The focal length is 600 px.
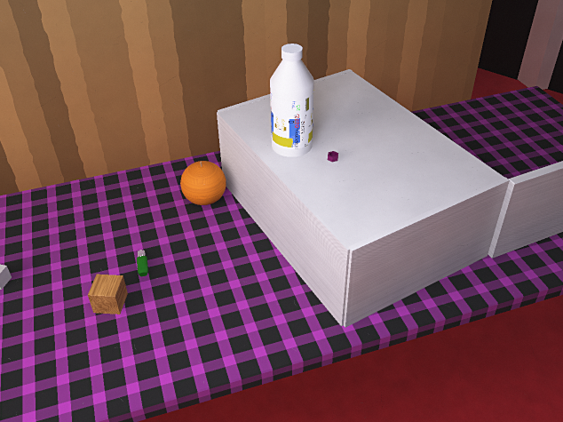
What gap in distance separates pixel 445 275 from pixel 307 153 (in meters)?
0.291

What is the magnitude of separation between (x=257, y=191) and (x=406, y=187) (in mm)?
254

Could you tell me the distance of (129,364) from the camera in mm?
839

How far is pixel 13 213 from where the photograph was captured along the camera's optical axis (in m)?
1.081

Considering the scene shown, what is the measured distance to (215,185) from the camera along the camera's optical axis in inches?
41.30

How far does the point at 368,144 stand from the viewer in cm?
95.8

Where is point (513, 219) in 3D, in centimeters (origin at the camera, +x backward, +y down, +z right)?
(-93.7, 1.4, 36.1)

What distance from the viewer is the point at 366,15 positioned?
1.406 metres

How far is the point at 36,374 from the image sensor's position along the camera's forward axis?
82.9 centimetres

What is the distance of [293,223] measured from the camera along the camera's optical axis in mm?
908

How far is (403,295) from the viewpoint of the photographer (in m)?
0.919

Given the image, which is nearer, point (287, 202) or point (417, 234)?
point (417, 234)

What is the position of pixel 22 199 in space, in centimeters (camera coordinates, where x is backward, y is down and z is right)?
(-111.1, -2.2, -48.5)

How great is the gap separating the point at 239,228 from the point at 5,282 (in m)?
0.388

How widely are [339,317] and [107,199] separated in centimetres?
50.0

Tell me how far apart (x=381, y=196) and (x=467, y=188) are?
127 millimetres

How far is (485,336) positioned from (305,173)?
1.230 m

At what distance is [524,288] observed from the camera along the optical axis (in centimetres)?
93.7

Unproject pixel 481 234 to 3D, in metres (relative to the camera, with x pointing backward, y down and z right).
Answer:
(-0.937, 0.037, 0.311)
